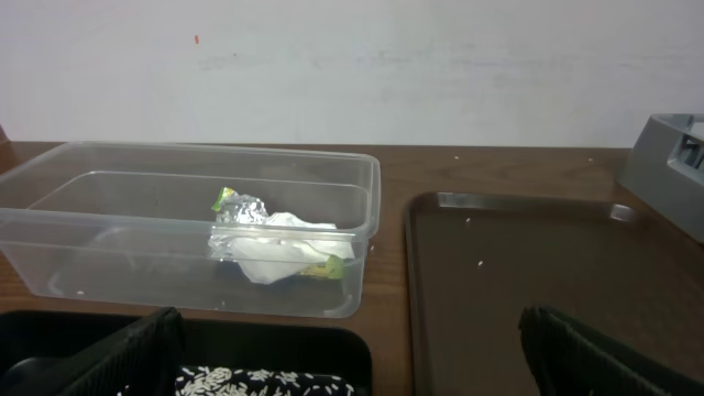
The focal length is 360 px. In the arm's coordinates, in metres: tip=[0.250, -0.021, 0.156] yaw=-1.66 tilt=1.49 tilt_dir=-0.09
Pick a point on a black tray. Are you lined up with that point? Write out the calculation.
Black tray: pixel (42, 336)
Spot straight below the gripper: below the picture
Offset right in the picture ≈ -0.221 m
Offset up in the picture ≈ 0.107 m
Picture right, in the arm's axes = (cos(yaw), sin(yaw)) = (cos(-1.66), sin(-1.66)) = (-0.089, -0.996)
Picture up, in the arm's axes = (-sin(yaw), cos(yaw)) = (0.996, -0.089)
Move = offset right × picture right + offset up × picture up = -0.221 × (-0.089, -0.996) + 0.107 × (0.996, -0.089) = (0.126, 0.211) m
Target = tip + move = (0.250, -0.021) + (0.126, 0.211) = (0.376, 0.190) m
Length of the move = √(0.126² + 0.211²) = 0.246 m
Lined up (within 0.02 m)? 0.246 ≥ 0.02, so no
